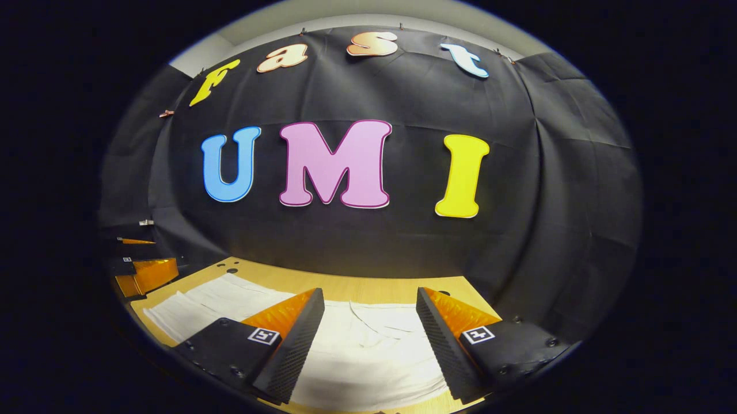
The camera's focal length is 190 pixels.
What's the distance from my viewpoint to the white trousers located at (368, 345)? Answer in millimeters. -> 319 mm
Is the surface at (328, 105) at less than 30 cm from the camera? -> no
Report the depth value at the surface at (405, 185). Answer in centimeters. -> 56.7 cm
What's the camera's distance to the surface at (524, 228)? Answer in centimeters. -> 56.0 cm
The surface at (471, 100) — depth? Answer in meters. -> 0.452 m
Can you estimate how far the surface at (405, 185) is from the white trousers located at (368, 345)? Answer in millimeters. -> 520 mm
